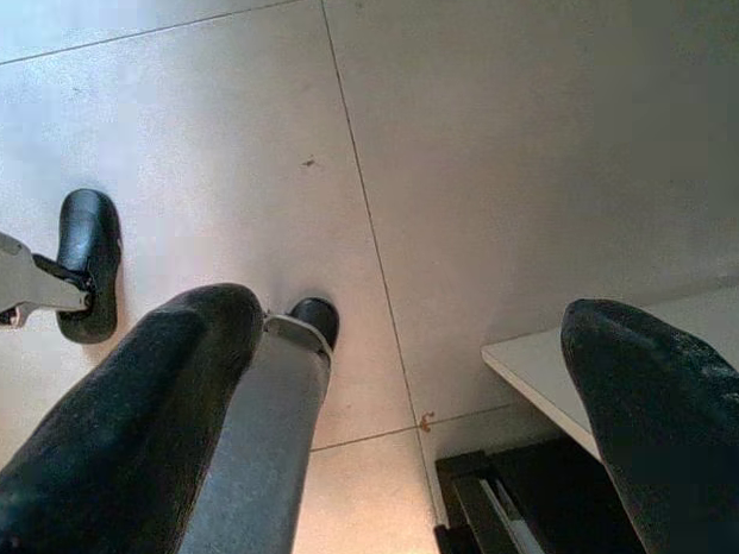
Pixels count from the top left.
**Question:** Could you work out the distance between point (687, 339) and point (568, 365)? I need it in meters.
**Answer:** approx. 0.029 meters

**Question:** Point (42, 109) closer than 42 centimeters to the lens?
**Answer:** no

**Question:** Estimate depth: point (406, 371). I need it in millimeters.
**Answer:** approx. 648 millimeters

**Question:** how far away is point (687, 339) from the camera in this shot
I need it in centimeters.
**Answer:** approx. 7.4 centimeters

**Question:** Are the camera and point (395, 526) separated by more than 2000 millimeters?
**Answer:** no

